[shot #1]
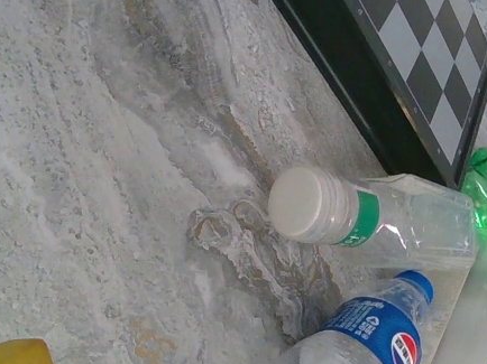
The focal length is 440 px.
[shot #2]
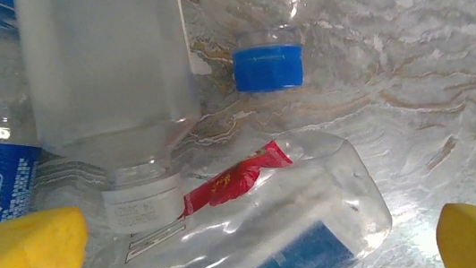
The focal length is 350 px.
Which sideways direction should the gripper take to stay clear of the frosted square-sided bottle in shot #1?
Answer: left
